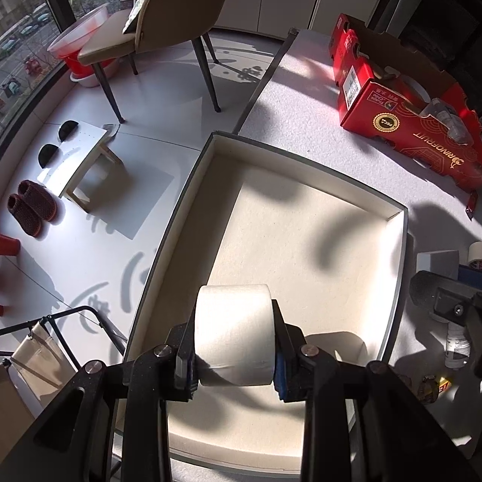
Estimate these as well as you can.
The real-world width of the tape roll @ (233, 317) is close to 3.0 centimeters.
